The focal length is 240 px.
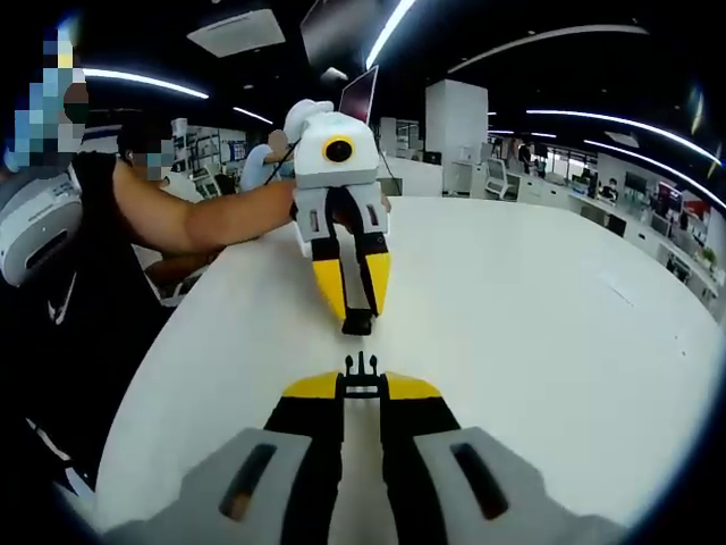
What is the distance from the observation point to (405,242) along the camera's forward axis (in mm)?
338

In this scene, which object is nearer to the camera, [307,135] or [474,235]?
[307,135]

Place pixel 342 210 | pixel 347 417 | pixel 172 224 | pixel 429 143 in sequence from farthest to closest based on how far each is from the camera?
pixel 429 143 > pixel 172 224 > pixel 342 210 > pixel 347 417

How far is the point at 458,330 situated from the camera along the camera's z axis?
17.5 cm

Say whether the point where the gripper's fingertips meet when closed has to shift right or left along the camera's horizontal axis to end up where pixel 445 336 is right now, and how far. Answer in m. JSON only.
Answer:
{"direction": "right", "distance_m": 0.053}

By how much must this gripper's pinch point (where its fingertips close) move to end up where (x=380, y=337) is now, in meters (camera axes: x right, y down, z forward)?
(0.003, -0.005, 0.045)

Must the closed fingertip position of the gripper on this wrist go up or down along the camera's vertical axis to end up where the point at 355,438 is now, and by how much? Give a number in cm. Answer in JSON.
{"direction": "down", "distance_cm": 3.4}

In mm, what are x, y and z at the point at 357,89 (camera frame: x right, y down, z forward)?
(-14, -656, 681)

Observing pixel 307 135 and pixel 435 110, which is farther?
pixel 435 110

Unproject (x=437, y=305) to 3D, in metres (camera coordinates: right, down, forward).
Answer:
(0.068, 0.032, 0.205)

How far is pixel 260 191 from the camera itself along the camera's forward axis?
1.037 feet

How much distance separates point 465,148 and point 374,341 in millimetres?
4819

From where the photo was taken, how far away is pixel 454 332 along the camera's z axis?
0.570ft

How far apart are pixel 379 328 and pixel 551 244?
0.39 metres

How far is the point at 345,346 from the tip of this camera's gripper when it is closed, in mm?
45

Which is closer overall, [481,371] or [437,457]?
[437,457]

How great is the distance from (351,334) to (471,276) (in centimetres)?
16.1

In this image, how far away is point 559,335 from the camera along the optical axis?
0.500 feet

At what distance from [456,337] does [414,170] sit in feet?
6.76

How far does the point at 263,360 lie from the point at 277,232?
287 millimetres

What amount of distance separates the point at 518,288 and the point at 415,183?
1.98 metres

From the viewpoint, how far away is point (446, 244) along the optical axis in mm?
331

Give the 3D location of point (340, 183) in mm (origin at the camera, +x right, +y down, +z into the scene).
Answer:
(-20, -84, 220)

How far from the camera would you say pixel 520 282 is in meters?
0.23

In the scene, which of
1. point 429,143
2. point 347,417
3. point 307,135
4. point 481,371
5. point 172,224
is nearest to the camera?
point 347,417

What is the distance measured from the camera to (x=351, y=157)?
7.65 inches

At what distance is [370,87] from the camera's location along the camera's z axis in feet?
1.97
